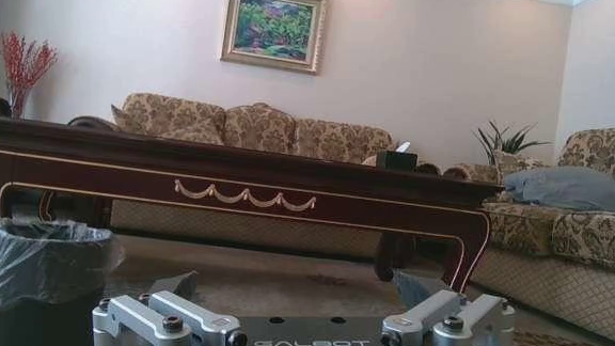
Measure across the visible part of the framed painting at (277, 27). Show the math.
Physical size ≈ 79.2 cm
Opposite edges: (227, 20), (323, 35)
Apparent size = √((323 − 227)² + (35 − 20)²) = 97 px
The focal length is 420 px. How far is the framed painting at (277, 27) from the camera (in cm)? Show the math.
Depth = focal length × physical size ÷ apparent size = 420 × 79.2 ÷ 97 = 342.9 cm
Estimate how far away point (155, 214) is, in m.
2.428
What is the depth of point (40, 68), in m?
3.177
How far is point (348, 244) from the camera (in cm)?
252.8
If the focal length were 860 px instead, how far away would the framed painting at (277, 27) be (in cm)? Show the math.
Depth = focal length × physical size ÷ apparent size = 860 × 79.2 ÷ 97 = 702.2 cm
